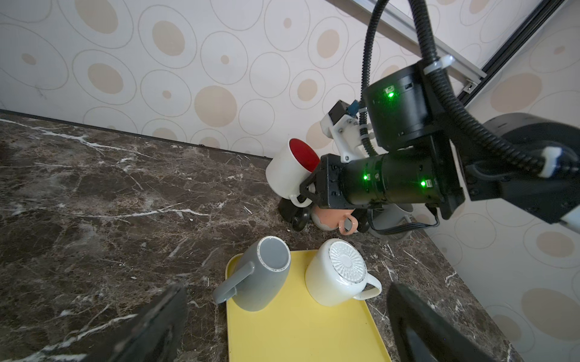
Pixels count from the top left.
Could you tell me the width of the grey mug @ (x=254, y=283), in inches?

Just about 2.8 inches.

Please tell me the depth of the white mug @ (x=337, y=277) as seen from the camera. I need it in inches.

About 12.8 inches.

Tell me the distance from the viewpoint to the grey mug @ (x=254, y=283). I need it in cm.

Its depth is about 28.0 centimeters.

